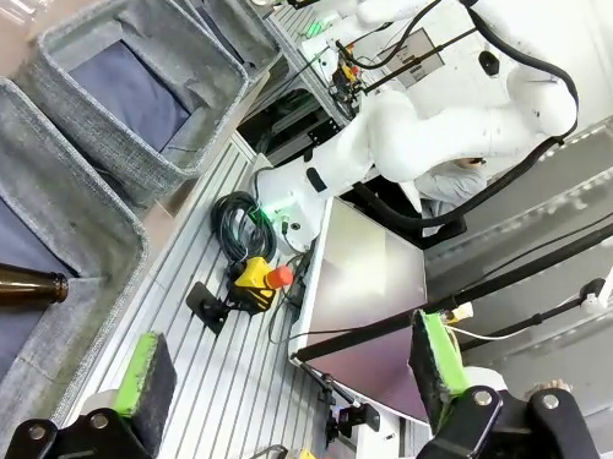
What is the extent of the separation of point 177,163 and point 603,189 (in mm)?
3289

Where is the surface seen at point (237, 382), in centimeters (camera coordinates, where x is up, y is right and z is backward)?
(-26.3, -11.5, -72.4)

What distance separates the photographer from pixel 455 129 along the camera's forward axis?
0.80 metres

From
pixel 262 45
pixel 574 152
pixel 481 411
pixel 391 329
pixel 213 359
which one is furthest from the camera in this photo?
pixel 574 152

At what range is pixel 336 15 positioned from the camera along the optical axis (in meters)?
2.03

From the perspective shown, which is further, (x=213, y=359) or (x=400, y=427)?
(x=400, y=427)

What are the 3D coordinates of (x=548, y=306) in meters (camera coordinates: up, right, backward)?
(-0.535, 1.671, -2.727)

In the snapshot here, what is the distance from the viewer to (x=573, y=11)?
2.59m

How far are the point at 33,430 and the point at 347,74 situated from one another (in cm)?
214.2

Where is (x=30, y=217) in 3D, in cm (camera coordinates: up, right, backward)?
(1.0, -26.0, -36.4)

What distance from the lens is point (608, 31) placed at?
243.0cm

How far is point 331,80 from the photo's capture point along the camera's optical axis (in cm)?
195.9

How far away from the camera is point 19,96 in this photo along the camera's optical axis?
0.31 metres

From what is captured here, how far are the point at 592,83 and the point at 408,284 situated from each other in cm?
292.3

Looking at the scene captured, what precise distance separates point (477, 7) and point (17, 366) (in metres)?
0.82

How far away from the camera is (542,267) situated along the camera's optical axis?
1.754 feet

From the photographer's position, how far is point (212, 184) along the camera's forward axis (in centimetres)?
90.0

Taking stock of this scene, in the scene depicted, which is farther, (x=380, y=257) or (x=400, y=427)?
(x=380, y=257)

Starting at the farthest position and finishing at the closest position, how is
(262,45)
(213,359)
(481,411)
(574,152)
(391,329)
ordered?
(574,152)
(262,45)
(213,359)
(391,329)
(481,411)

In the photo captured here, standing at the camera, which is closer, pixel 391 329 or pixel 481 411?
pixel 481 411

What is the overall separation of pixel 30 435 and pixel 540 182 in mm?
3780

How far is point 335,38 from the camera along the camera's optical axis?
6.203ft

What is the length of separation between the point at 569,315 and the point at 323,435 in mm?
2399
